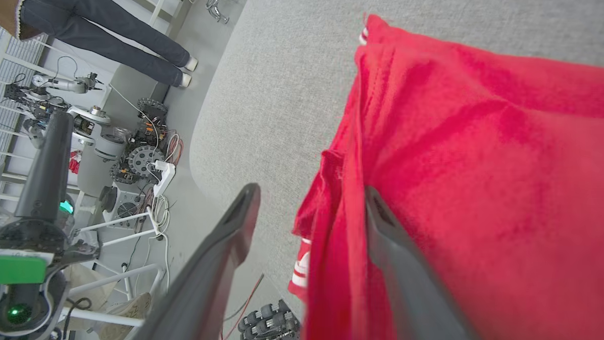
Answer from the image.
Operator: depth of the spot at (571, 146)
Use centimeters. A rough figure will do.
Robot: ~9 cm.
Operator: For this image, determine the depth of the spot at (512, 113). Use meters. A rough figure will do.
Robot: ~0.10 m.
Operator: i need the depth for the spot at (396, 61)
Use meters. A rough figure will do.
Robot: ~0.12 m.
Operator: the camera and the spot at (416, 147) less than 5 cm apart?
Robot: No.
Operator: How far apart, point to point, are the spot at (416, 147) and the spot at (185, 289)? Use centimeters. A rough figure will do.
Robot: ~11 cm.
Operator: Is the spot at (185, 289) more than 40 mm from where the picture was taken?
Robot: Yes.
